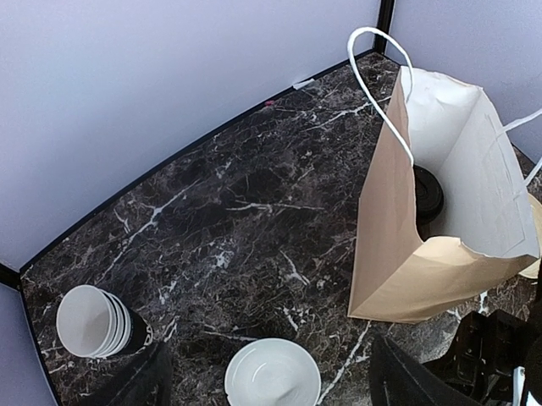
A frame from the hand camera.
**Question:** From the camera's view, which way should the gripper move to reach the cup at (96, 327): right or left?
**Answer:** left

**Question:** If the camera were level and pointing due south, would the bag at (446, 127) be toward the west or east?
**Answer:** west

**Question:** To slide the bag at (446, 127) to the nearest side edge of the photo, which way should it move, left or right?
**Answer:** right

